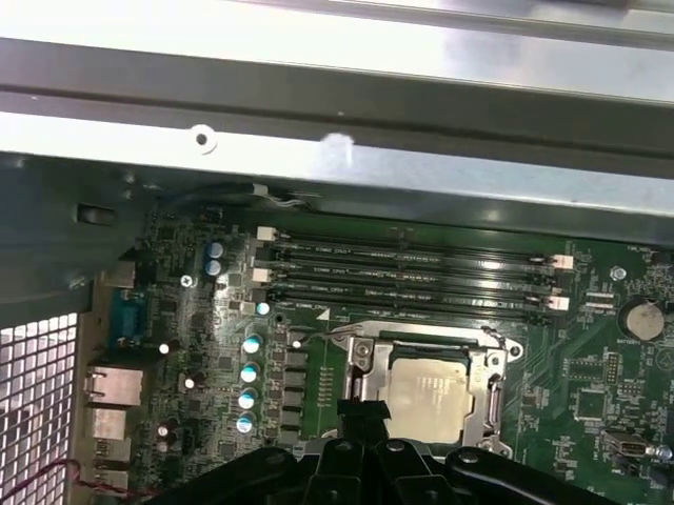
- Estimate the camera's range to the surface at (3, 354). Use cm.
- roughly 14.2cm
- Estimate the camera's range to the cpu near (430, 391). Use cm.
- roughly 21.6cm
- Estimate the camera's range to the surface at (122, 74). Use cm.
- roughly 7.0cm
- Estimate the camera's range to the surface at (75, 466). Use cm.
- roughly 18.7cm
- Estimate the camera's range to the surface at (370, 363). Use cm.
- roughly 21.9cm
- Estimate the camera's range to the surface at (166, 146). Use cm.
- roughly 7.1cm
